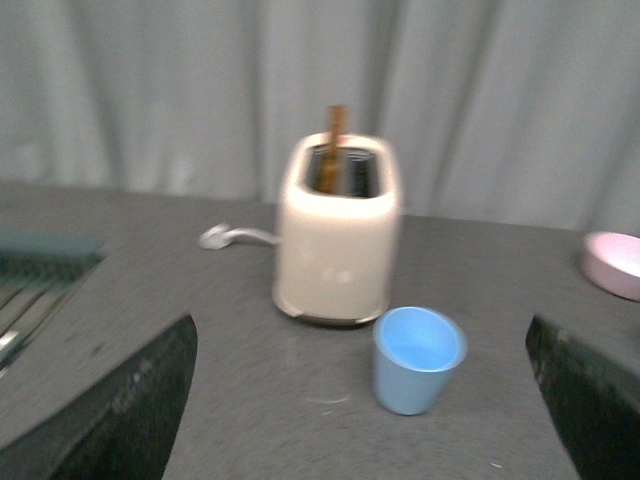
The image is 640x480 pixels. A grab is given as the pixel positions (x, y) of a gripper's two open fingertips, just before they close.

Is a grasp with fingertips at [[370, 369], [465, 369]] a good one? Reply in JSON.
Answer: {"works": true}

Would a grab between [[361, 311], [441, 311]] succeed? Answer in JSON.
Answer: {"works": false, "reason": "misses"}

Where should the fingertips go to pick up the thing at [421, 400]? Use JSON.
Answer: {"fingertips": [[366, 352], [456, 383]]}

